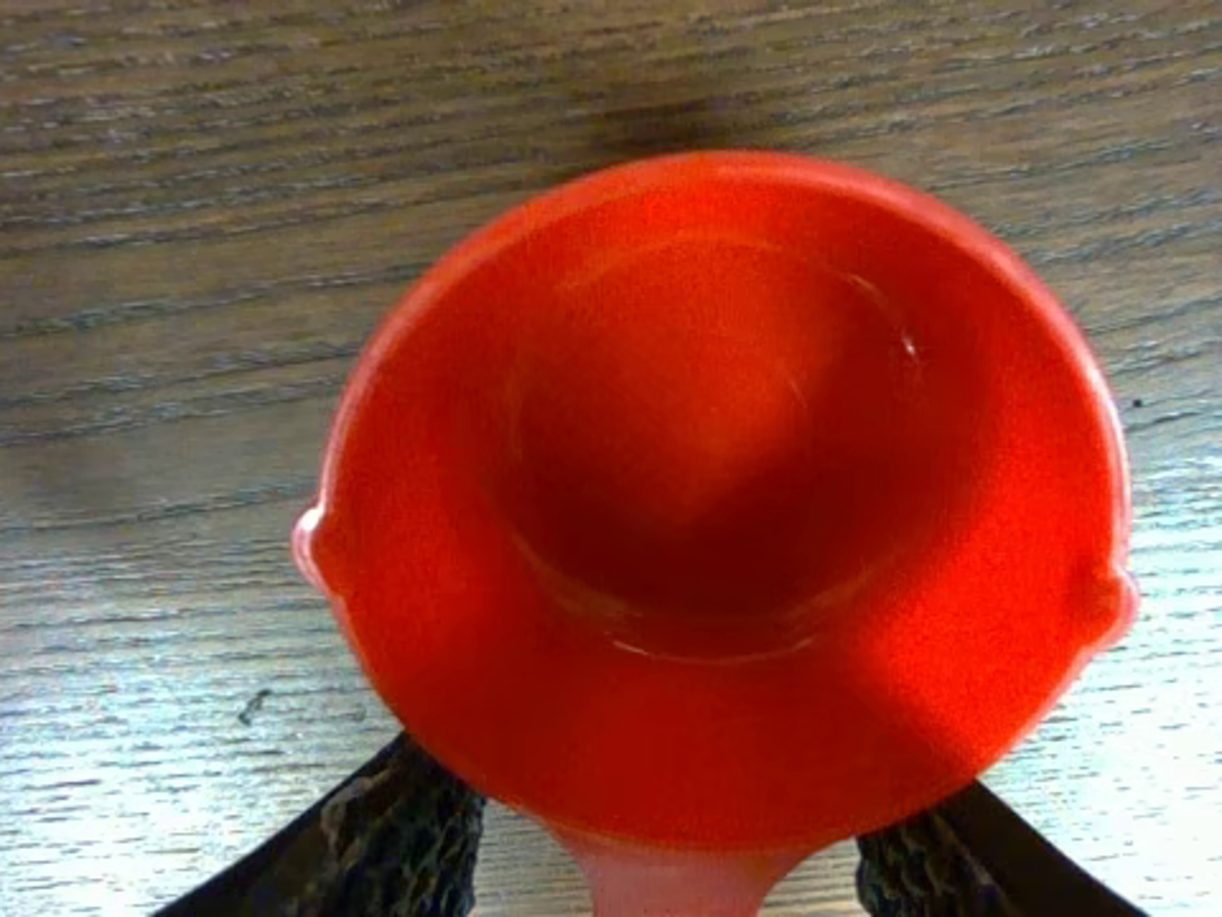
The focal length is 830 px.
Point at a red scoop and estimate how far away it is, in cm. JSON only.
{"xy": [711, 485], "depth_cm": 8.7}
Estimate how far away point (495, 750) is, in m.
0.07
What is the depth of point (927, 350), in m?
0.08
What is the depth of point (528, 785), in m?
0.07
